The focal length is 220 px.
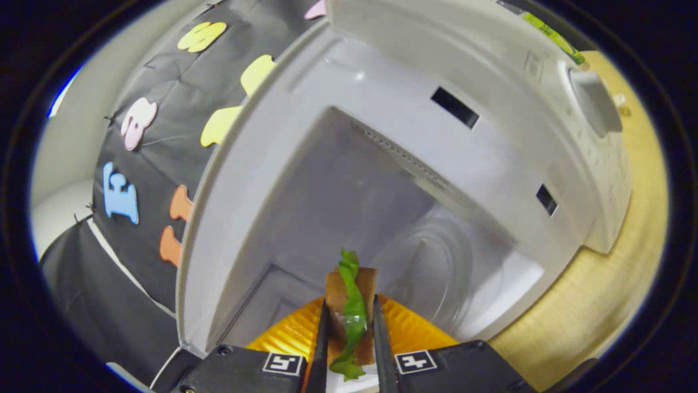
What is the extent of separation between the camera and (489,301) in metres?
0.12

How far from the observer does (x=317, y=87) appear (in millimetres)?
75

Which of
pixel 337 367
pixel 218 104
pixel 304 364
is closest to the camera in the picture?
pixel 304 364

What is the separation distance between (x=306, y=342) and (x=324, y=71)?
13.6 cm

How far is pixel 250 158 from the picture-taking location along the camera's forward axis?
0.268 ft

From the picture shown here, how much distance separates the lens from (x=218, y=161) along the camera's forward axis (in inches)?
3.14

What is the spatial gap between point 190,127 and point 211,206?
578 mm

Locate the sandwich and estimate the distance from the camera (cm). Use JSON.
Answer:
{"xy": [351, 301], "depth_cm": 11.3}

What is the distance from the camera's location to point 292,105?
0.08m

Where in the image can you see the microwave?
[481, 67]

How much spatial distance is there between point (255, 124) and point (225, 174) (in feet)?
0.09

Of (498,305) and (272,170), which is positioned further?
(498,305)

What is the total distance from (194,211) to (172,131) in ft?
2.07

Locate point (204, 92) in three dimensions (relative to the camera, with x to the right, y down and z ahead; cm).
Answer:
(-40.7, -35.2, 44.1)

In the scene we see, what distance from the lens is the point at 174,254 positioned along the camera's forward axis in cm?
47.5

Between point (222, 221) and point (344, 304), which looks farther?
point (344, 304)

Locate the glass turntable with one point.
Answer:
[447, 260]

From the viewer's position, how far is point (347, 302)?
0.11m

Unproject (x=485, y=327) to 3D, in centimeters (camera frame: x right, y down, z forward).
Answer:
(10.6, 10.9, 10.7)

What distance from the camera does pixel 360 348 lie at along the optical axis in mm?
94
